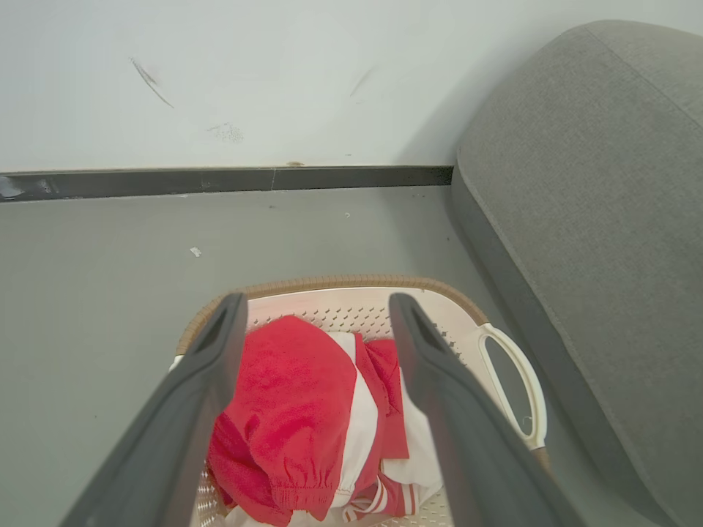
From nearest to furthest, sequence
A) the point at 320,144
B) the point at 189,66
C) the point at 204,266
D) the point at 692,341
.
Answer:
the point at 692,341
the point at 189,66
the point at 204,266
the point at 320,144

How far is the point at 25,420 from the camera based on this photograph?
1.022ft

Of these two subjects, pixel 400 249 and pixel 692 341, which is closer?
pixel 692 341

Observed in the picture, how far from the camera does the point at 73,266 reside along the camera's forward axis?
0.398 meters

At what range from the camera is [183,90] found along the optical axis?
392 mm

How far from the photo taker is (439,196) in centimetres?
66.5

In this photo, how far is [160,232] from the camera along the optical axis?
1.498ft

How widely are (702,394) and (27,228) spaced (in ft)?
2.353

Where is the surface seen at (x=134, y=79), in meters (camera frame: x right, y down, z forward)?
(-0.234, -0.199, 0.363)

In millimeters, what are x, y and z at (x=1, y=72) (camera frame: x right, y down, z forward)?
(-343, -189, 310)

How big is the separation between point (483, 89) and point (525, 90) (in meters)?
0.107

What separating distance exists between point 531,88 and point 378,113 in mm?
192

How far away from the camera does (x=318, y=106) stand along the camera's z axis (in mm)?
471

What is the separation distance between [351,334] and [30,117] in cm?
42.8

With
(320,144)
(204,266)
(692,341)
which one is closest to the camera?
(692,341)

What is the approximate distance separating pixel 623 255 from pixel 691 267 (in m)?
0.053

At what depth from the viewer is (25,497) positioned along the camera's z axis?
0.934 ft

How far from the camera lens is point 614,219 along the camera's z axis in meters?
0.363

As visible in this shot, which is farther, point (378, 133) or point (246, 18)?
point (378, 133)

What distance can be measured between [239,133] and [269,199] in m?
0.110

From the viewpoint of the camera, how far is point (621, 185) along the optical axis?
1.171 feet

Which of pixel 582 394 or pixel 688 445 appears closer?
pixel 688 445

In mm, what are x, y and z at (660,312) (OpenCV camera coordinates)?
(280, 44, 338)
